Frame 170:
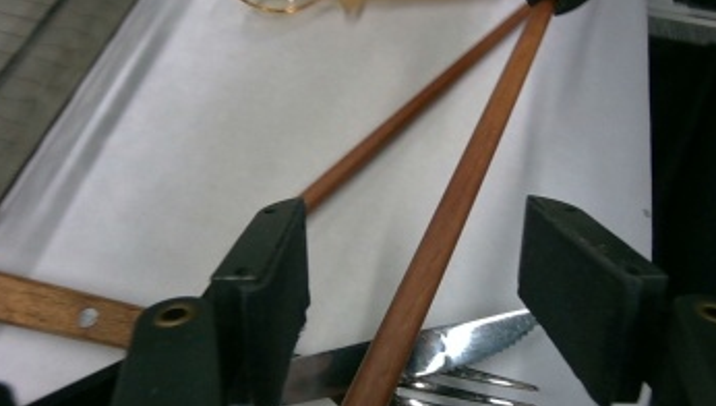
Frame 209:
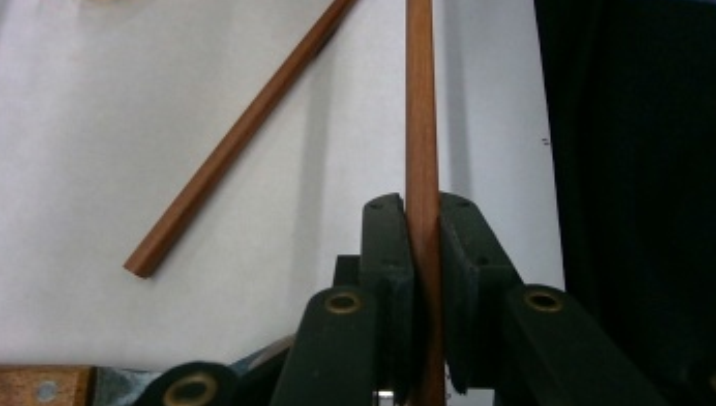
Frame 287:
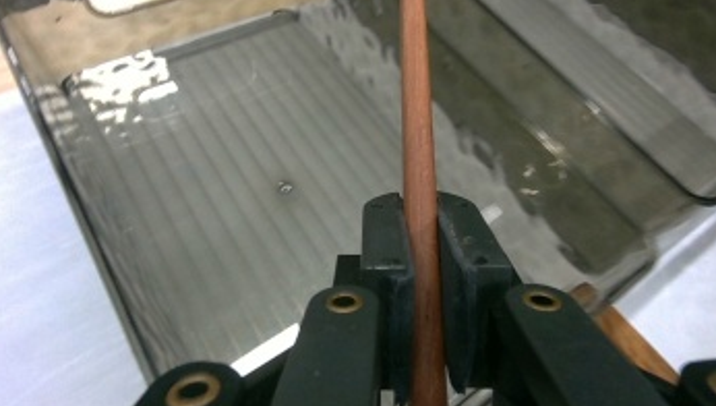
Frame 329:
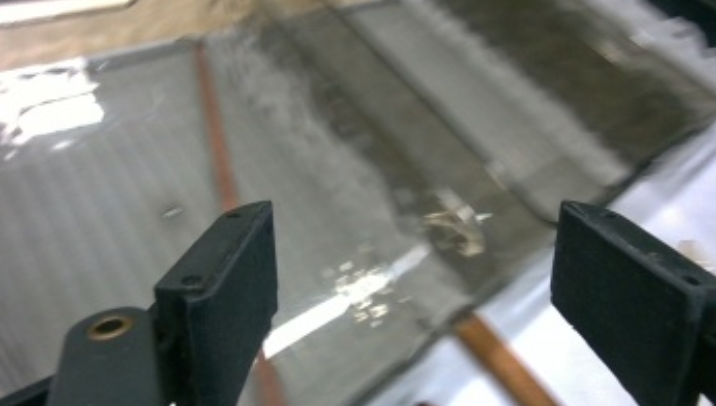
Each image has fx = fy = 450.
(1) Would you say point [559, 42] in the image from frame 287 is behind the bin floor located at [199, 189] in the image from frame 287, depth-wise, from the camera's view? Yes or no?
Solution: yes
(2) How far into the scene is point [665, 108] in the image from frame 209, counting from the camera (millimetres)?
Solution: approx. 198 millimetres
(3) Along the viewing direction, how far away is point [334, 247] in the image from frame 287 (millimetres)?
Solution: approx. 219 millimetres
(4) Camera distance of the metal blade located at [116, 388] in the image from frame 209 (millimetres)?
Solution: approx. 135 millimetres
